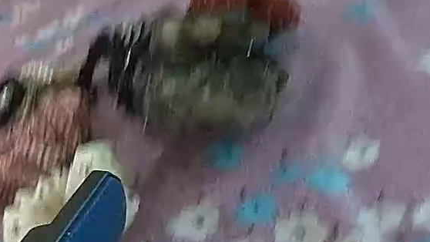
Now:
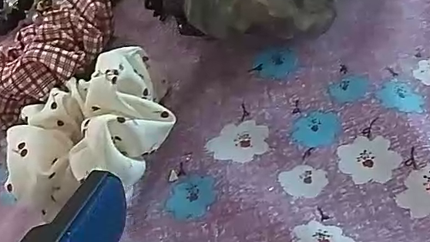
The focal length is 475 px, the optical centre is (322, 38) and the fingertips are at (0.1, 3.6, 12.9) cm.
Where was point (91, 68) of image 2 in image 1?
[71, 158]
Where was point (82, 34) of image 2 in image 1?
[64, 130]
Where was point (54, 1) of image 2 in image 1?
[39, 101]
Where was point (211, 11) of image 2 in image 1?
[166, 114]
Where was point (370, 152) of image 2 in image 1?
[301, 228]
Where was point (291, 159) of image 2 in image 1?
[237, 236]
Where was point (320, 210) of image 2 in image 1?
out of view
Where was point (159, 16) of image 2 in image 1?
[128, 116]
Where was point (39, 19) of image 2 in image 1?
[27, 117]
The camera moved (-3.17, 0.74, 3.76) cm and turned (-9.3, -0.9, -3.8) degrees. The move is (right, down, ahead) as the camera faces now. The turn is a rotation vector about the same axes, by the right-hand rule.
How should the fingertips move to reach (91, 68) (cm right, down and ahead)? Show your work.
Same point in image 1: (71, 158)
Lens distortion: too large to triangulate
Estimated depth ≈ 22.8 cm
Right of the camera ≈ -12.1 cm
Down from the camera ≈ 1.6 cm
From the fingertips = (right, down, depth) - fingertips = (-12.1, 1.6, 22.8) - (0.1, 3.6, 12.9) = (-12.2, -2.0, 9.9) cm
Between the fingers? no
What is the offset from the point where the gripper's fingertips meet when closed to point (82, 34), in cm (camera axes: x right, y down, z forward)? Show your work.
Same point in image 1: (64, 130)
Lens distortion: too large to triangulate
Estimated depth ≈ 22.5 cm
Right of the camera ≈ -12.5 cm
Down from the camera ≈ -0.2 cm
From the fingertips = (right, down, depth) - fingertips = (-12.5, -0.2, 22.5) - (0.1, 3.6, 12.9) = (-12.6, -3.8, 9.6) cm
Between the fingers? no
